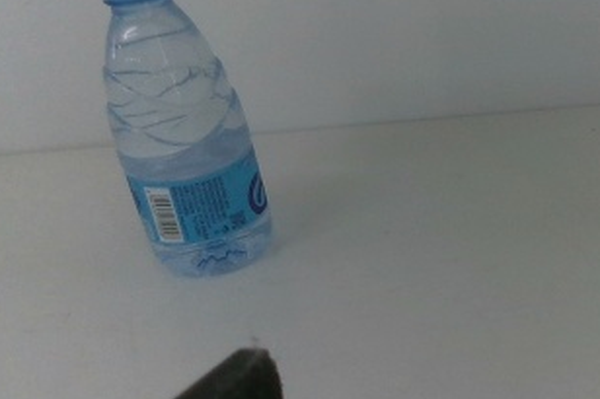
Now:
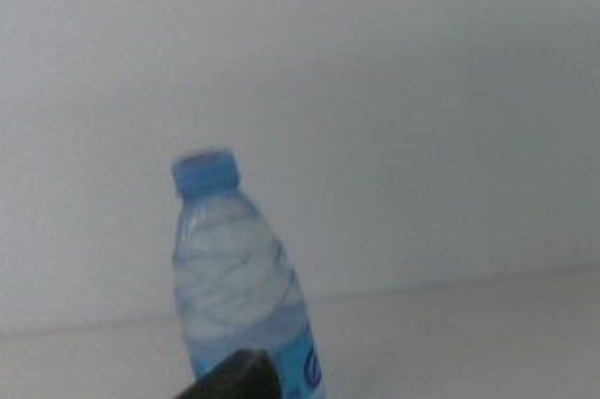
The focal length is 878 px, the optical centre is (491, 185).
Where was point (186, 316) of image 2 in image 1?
[120, 133]
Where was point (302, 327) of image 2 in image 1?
[246, 152]
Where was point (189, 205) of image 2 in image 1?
[119, 14]
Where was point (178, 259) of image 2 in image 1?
[109, 73]
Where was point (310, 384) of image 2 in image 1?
[256, 208]
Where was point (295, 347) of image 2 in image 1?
[237, 169]
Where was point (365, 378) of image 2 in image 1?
[312, 208]
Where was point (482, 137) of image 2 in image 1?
out of view
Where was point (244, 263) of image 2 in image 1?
[181, 80]
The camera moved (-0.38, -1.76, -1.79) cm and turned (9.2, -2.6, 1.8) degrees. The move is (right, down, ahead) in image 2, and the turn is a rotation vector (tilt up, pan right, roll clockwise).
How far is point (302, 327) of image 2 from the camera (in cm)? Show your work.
In image 1: (246, 152)
Lens distortion: small
With the camera's turn undone = (246, 152) rotated by (-9.2, 2.6, -1.8) degrees = (288, 300)
Parallax in y = 300 - 327 = -27 px
Pixels from centre = 300 - 185 = 115 px
Depth = (focal length · move down - pixels from centre · move ahead) / parallax = (878 · (-1.76) - 115 · (-1.79)) / (-27) = (-1545.28 - (-205.85)) / (-27) = -1339.43 / (-27) = 49.6 cm
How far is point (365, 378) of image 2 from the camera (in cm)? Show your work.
In image 1: (312, 208)
Lens distortion: small
With the camera's turn undone = (312, 208) rotated by (-9.2, 2.6, -1.8) degrees = (353, 355)
Parallax in y = 355 - 378 = -23 px
Pixels from centre = 355 - 185 = 170 px
Depth = (focal length · move down - pixels from centre · move ahead) / parallax = (878 · (-1.76) - 170 · (-1.79)) / (-23) = (-1545.28 - (-304.3)) / (-23) = -1240.98 / (-23) = 54.0 cm
